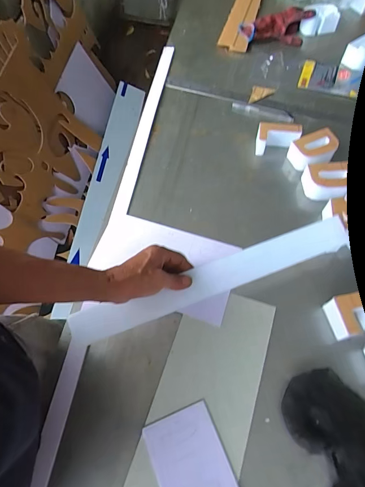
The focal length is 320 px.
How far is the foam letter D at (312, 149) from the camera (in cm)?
62.6
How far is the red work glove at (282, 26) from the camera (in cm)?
80.4
